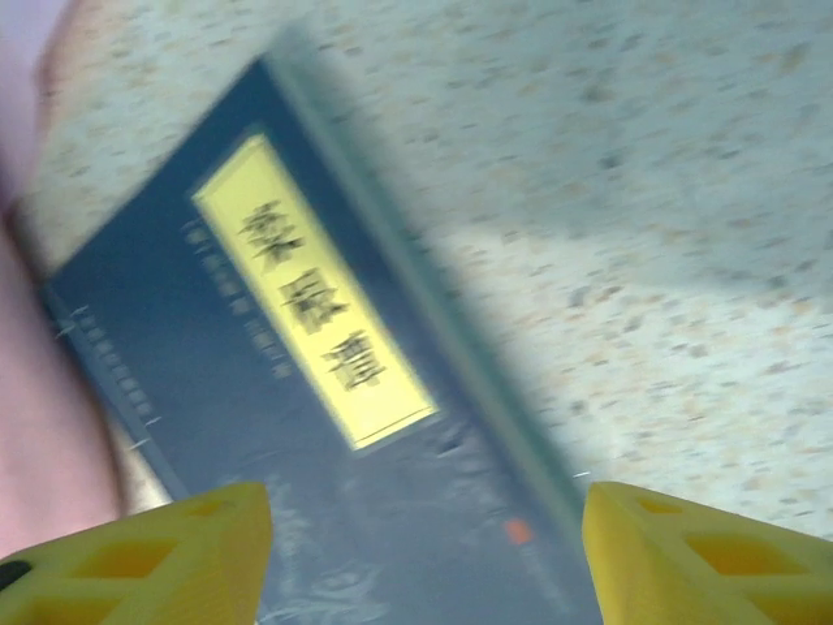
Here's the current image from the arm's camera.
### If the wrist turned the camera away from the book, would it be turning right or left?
right

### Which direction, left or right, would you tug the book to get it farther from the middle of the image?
left

